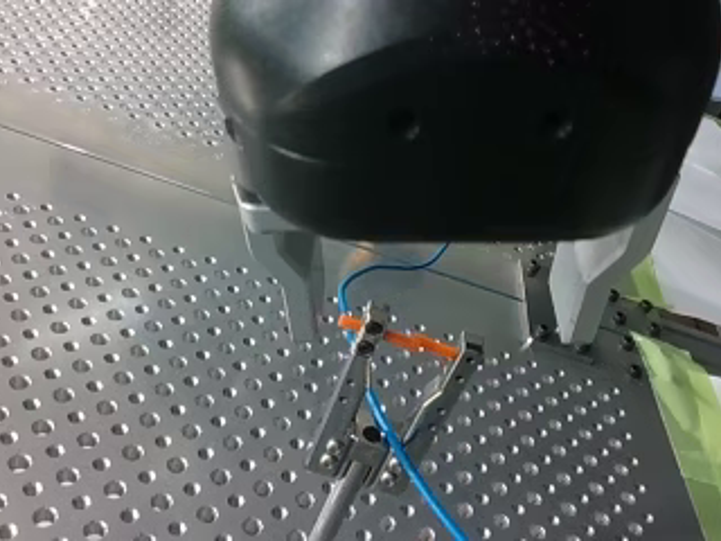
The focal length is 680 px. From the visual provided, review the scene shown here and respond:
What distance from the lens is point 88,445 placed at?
31.3 centimetres

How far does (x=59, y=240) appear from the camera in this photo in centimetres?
40.3

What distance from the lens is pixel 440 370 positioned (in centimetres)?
41.5

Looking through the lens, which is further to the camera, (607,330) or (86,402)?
(607,330)

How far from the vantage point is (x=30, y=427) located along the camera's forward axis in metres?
0.305

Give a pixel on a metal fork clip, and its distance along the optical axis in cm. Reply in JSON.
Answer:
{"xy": [350, 395], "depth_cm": 18.5}

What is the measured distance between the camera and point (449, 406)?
18.4 centimetres

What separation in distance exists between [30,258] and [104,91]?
0.214 metres

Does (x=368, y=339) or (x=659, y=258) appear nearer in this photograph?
(x=368, y=339)

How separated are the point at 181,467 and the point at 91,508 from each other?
0.139 ft

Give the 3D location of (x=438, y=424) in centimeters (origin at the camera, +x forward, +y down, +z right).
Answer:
(18.8, 4.3, 2.2)

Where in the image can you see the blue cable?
(406, 463)

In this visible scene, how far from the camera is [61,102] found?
520 mm

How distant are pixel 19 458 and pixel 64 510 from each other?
33 mm

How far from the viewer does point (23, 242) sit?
0.393 m

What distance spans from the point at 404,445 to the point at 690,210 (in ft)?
2.228

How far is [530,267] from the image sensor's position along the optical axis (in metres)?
0.536

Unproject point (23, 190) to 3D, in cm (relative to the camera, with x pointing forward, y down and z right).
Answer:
(42.9, -4.8, -20.4)
